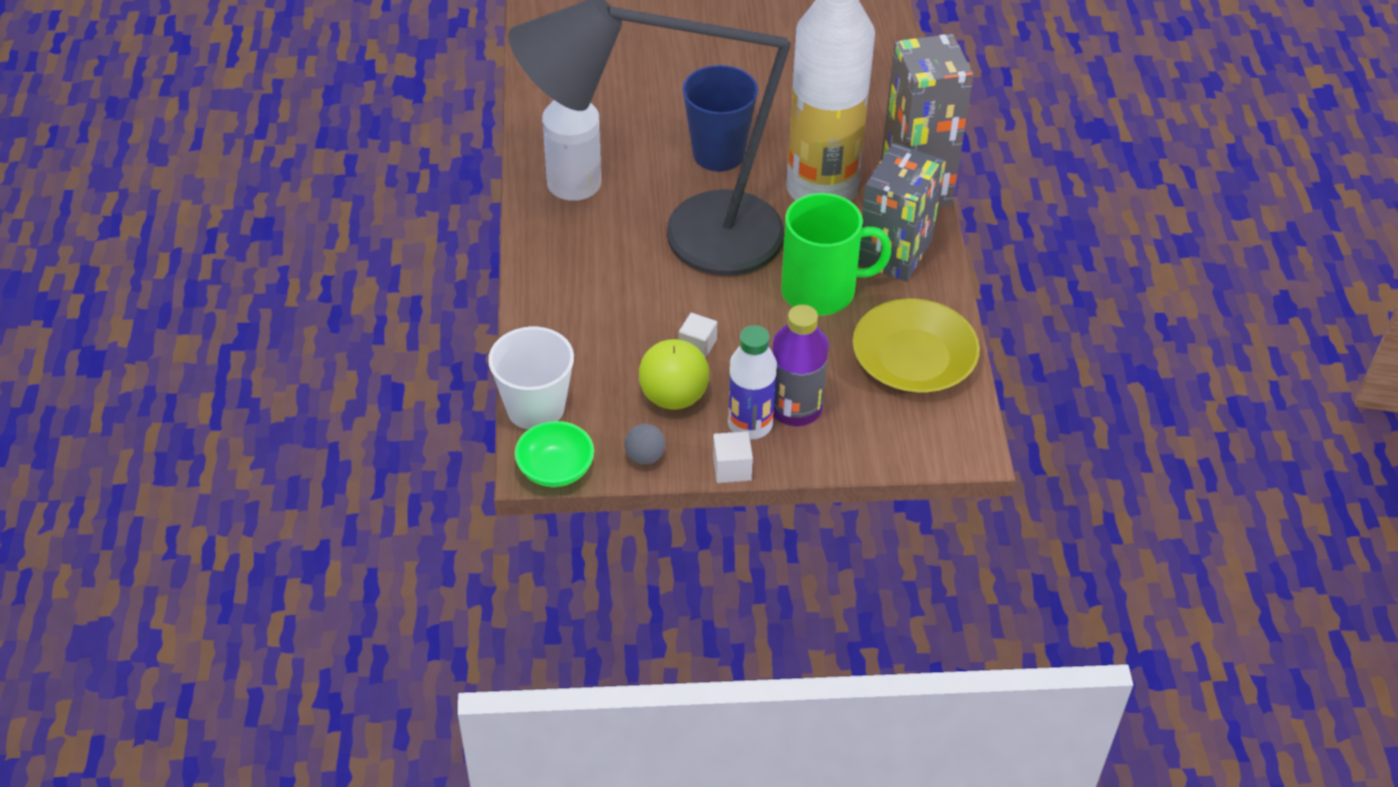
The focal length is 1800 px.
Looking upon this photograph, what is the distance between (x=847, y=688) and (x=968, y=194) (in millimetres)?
2170

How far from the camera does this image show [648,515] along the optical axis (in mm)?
3019

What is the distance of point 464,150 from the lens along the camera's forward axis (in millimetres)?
3614

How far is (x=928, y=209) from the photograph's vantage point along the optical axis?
80.69 inches

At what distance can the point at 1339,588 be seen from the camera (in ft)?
9.64

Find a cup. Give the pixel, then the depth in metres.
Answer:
(532, 369), 1.953 metres

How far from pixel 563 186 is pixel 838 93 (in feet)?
1.16

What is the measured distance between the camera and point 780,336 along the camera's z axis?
73.79 inches

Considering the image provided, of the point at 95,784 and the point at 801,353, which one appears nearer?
the point at 801,353

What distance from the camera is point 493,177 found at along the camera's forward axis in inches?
140.27

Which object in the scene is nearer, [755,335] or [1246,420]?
[755,335]

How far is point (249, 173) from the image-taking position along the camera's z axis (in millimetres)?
3562

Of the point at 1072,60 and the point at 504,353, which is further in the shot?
the point at 1072,60

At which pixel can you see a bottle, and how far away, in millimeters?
(572, 151), 2110 millimeters

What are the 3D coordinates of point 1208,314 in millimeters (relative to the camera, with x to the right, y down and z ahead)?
(948, -148, 3341)

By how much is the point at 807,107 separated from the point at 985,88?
179.6 cm

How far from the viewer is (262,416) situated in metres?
3.15

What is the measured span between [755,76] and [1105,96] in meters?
1.63

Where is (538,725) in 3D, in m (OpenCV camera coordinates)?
(-0.135, 0.280, 1.515)
